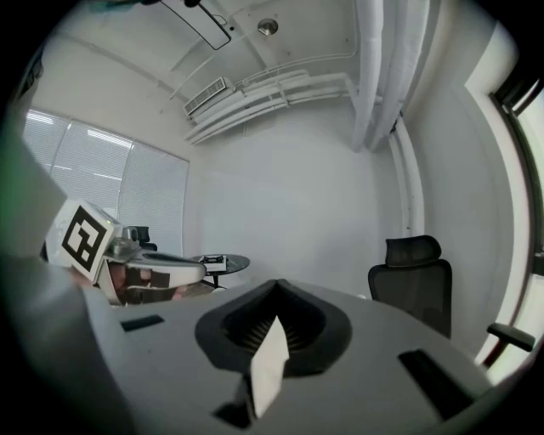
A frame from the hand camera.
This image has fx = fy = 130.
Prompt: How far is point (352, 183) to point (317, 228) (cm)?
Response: 66.5

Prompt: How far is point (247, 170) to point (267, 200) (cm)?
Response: 61.6

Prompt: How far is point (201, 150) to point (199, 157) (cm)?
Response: 17.2

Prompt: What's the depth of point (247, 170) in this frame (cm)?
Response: 192.2

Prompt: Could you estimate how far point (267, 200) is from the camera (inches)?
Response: 68.5

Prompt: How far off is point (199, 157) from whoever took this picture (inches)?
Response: 92.5

